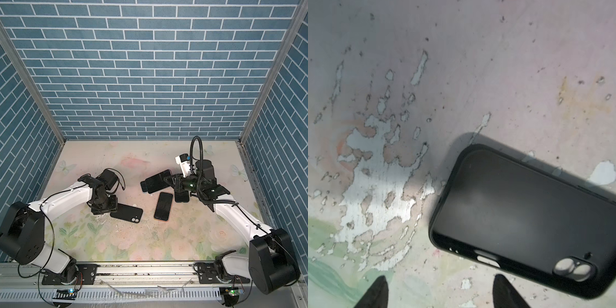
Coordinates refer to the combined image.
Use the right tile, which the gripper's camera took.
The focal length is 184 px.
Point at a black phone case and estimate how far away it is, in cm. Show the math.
Position in the image: (539, 222)
Opposite edges: (518, 275), (560, 179)
Size in pixels = √((560 - 518)² + (275 - 179)²) = 105 px
Actual size ≈ 8.0 cm
Distance from the camera = focal length · actual size / size in pixels = 184 · 8.0 / 105 = 14.0 cm
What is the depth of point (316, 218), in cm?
12.9
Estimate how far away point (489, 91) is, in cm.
10.4
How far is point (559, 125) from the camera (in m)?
0.112
